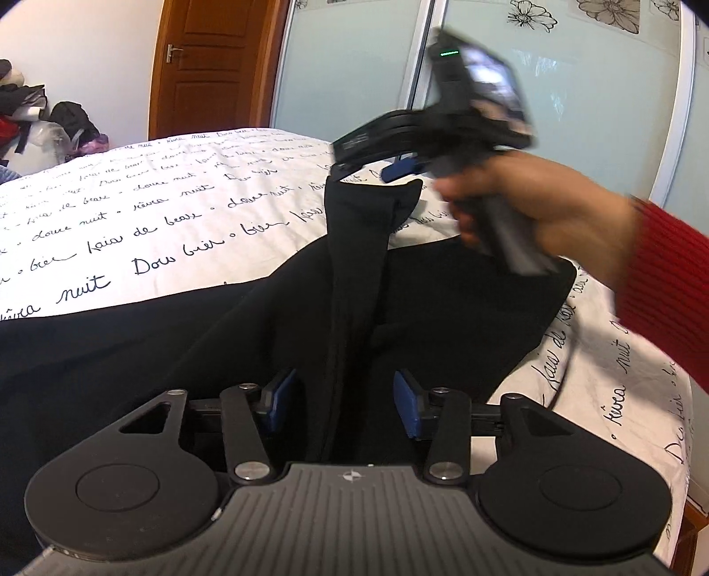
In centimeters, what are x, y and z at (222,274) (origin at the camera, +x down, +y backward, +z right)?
(-1.7, -22.7, -9.3)

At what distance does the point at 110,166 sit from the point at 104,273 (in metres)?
0.342

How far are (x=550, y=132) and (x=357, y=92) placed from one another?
610mm

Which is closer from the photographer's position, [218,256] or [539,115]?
[218,256]

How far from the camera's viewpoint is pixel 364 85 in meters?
0.886

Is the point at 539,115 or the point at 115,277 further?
the point at 539,115

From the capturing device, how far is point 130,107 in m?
1.592

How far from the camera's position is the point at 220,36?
1.681 m

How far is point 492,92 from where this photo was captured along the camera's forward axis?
15.5 centimetres

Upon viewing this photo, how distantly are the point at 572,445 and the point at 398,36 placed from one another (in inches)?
41.75

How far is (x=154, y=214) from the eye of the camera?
0.285 meters

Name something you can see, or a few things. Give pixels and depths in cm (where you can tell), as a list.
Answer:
- black pants (443,319): 19.1 cm
- red sleeve (665,275)
- bed (155,222): 27.2 cm

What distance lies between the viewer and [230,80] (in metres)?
1.943

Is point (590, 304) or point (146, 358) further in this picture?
point (590, 304)

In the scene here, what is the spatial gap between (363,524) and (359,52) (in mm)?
1163

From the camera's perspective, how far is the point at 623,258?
0.130 m

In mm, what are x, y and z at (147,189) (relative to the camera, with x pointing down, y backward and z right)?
(-133, -335, -249)

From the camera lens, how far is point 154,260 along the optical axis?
226 millimetres
